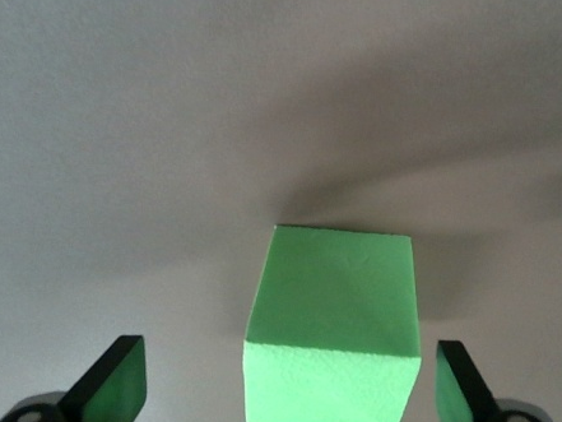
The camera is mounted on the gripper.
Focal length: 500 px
Give me the in-plane correction for aiming the gripper at the matte green foam cube at (331, 356). Reply in plain English.
Shift it 0.014 m to the right and 0.001 m up.
